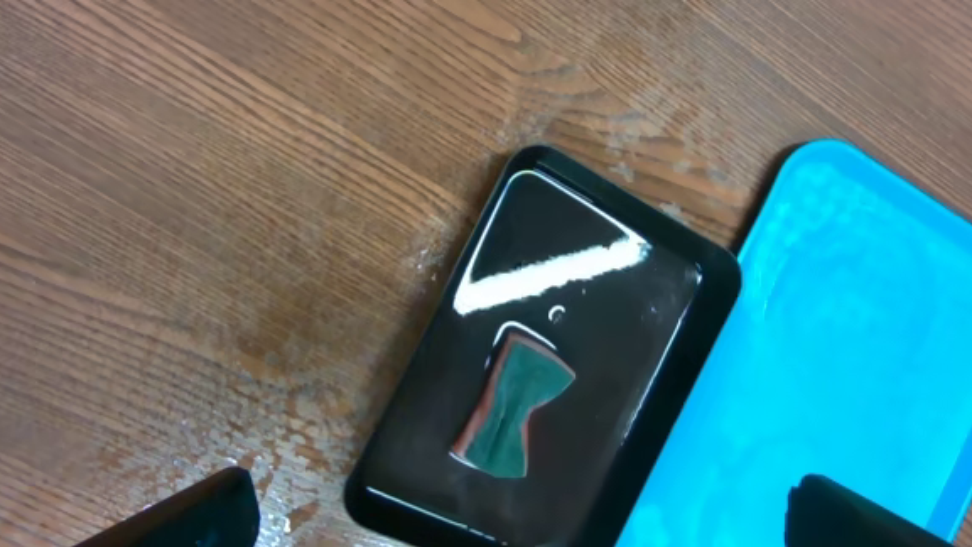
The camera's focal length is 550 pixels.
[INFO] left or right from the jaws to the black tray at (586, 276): Right
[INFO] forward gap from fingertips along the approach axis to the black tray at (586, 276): 0.298 metres
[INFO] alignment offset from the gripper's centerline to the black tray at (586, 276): 0.045 metres to the right, 0.085 metres down
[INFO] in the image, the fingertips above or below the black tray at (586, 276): Below
